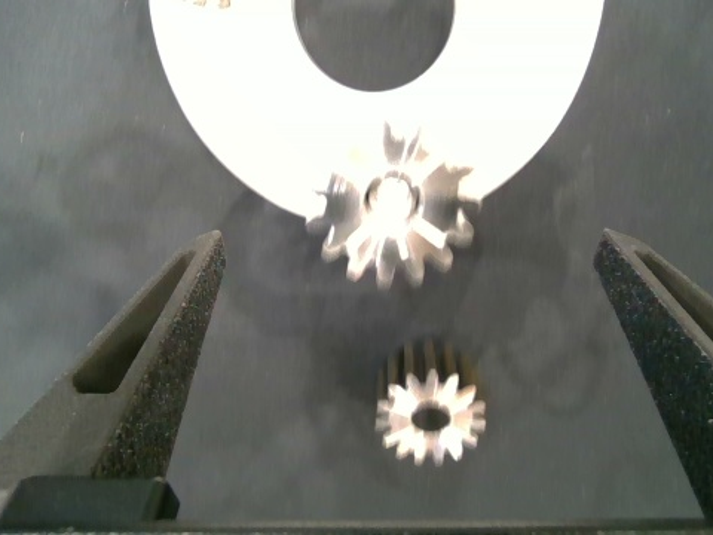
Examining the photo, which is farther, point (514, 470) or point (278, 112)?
point (514, 470)

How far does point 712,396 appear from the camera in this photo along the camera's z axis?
79 millimetres

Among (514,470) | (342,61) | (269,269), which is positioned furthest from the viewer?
(514,470)

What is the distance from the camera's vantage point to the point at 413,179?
0.524ft

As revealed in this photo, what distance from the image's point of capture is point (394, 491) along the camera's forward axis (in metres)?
0.229

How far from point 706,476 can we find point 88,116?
0.661ft

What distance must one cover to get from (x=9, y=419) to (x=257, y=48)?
0.672 feet

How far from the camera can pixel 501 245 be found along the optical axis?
18.0 centimetres

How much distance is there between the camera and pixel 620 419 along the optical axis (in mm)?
206

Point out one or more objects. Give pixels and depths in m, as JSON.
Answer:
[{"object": "smaller gear", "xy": [432, 416], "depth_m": 0.186}, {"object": "larger gear", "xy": [391, 223], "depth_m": 0.159}]

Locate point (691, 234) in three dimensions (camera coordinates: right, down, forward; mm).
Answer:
(123, -12, 174)

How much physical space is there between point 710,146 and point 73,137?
22.4cm

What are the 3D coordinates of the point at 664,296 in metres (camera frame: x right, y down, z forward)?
(0.061, 0.006, 0.094)

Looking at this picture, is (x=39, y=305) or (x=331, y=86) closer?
(x=331, y=86)

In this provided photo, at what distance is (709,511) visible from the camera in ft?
0.266

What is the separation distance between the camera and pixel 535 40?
0.150 m

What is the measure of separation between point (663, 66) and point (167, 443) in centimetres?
17.8

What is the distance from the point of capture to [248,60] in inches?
6.19
